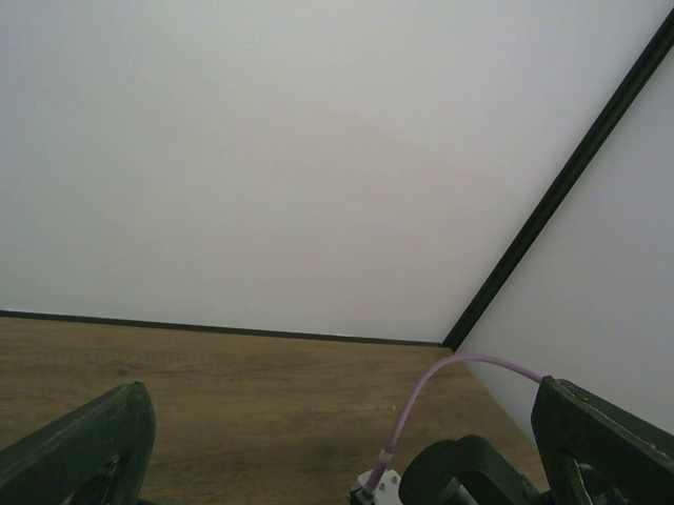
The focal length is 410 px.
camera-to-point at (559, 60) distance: 0.730 m
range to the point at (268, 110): 0.557 m
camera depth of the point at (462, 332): 1.025 m
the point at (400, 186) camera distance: 0.726 m
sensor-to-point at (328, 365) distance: 0.733 m
